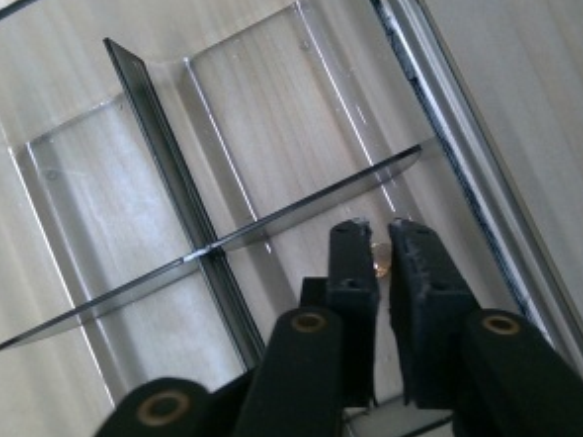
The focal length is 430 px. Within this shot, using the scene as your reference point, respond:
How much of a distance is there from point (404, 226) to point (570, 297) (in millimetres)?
56

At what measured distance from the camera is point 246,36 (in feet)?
0.430

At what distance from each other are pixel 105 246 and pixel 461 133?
0.111 m

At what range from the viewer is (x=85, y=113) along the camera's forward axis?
0.142 meters

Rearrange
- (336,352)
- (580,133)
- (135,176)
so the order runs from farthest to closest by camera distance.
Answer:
(135,176)
(580,133)
(336,352)

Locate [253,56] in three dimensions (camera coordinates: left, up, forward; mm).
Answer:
(11, 48, 130)

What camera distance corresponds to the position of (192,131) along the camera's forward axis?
0.134 m

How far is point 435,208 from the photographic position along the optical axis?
118 millimetres

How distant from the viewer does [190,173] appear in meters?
0.133

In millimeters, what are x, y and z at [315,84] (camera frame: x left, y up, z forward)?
(-7, 39, 126)

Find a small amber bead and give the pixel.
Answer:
(378,262)

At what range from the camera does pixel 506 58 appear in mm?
115

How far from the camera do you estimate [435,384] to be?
0.239 ft

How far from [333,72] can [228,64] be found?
0.032 meters

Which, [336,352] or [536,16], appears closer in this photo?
[336,352]

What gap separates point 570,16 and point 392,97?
54 millimetres

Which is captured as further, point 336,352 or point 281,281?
point 281,281

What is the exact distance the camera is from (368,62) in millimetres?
123

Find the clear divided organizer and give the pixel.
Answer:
(214, 133)
